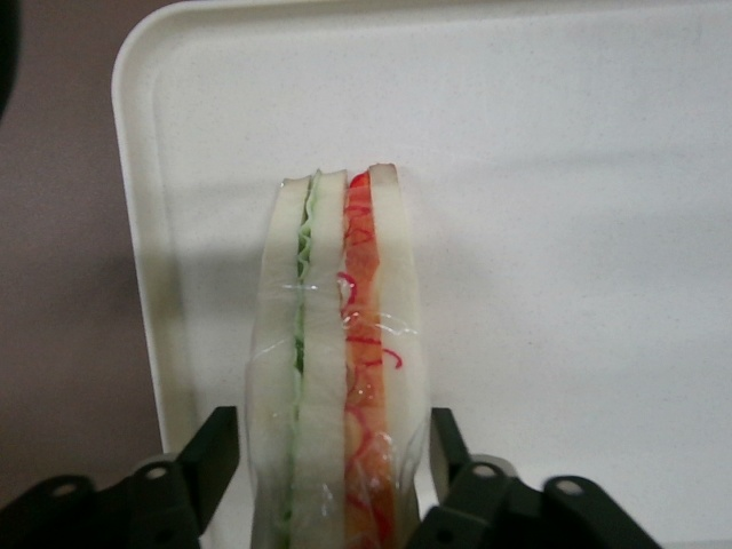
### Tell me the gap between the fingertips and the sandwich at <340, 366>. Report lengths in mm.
About 45 mm.

